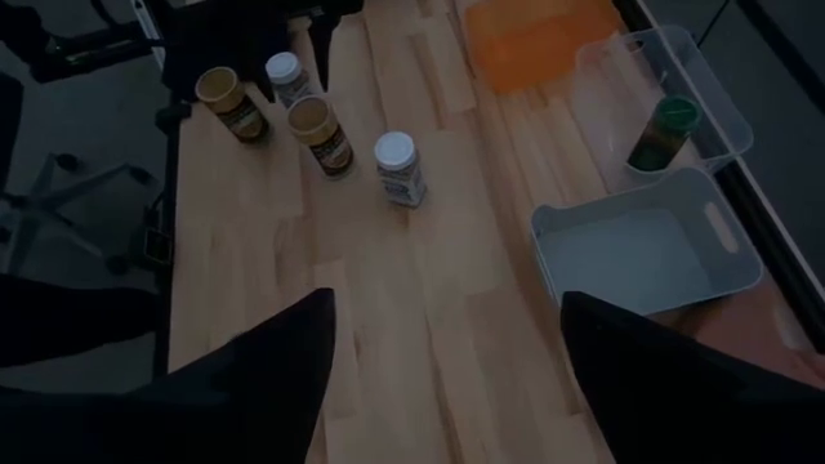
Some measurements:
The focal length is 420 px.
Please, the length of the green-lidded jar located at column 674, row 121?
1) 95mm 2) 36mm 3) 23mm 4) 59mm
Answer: 1)
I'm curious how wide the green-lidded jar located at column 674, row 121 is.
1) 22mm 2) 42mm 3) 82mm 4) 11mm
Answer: 2)
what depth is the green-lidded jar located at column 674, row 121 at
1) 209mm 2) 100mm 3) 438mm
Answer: 3)
